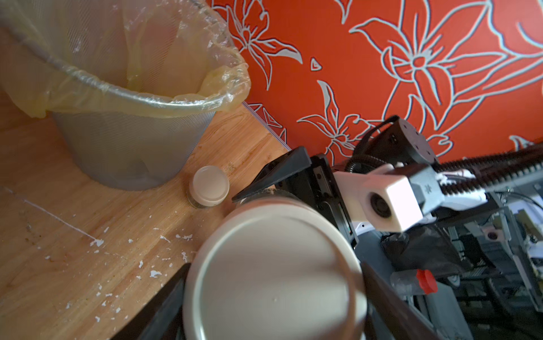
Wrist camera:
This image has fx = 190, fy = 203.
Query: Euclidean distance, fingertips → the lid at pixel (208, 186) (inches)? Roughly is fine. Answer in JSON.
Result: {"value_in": 13}
